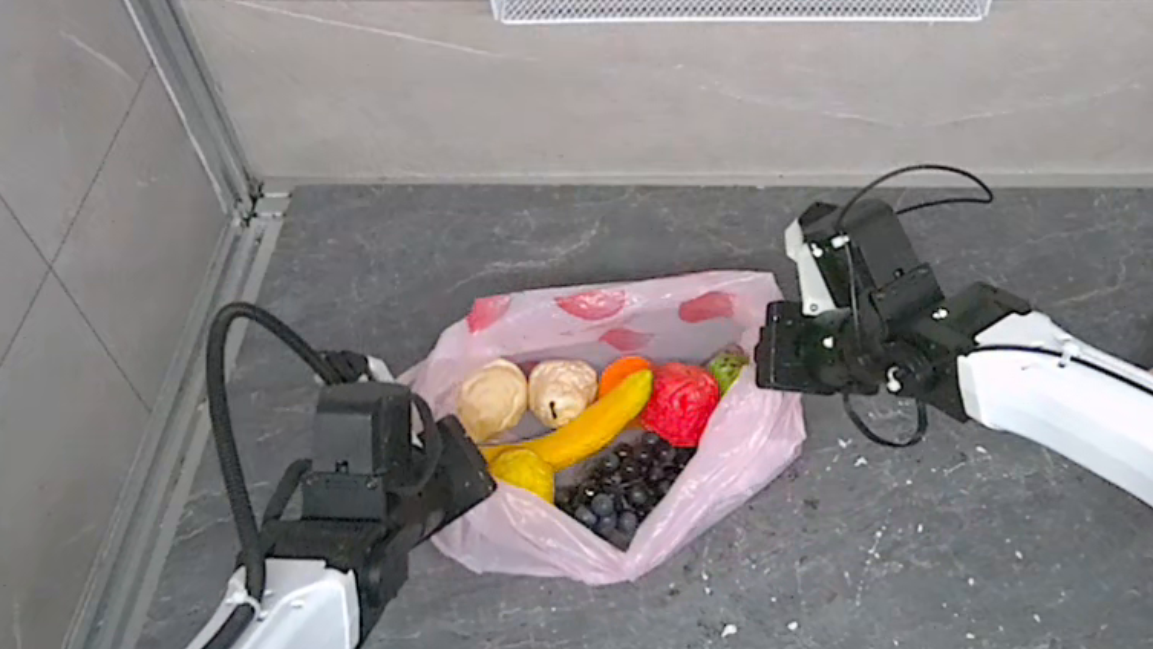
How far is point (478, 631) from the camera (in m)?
0.913
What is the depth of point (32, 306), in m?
0.910
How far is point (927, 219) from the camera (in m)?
1.207
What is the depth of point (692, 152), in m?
1.241
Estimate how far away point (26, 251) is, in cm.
91.2
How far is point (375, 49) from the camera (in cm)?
113.1
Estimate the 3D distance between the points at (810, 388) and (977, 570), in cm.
24.8
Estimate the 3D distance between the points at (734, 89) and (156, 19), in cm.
56.4
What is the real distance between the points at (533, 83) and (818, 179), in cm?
32.9
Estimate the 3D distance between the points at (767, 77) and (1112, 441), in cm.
66.4
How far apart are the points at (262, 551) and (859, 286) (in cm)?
39.4
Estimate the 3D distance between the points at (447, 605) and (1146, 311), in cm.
72.8
